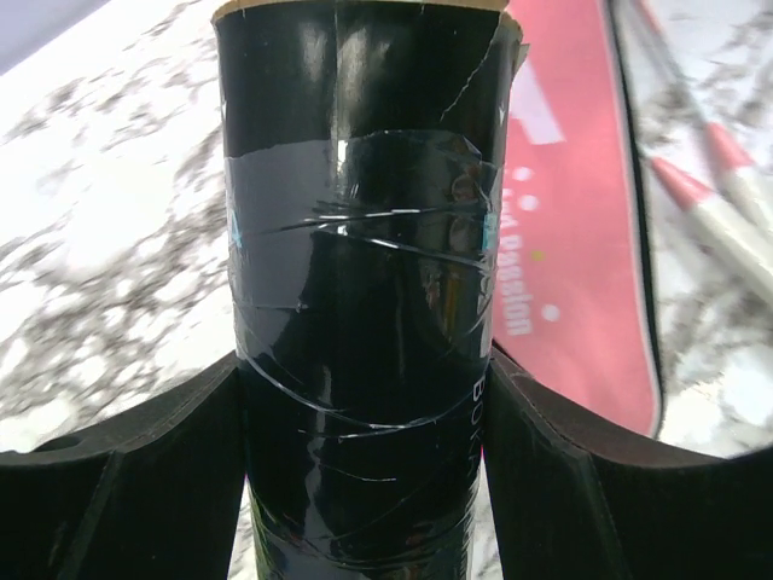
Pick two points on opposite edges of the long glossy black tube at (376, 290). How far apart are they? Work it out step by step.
Actual size ≈ 5.8 cm
Opposite edges: (232, 290), (490, 290)
Size in the image = 490 − 232 = 258 px
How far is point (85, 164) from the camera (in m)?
0.432
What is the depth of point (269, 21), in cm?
8.2
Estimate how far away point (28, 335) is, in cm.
38.1
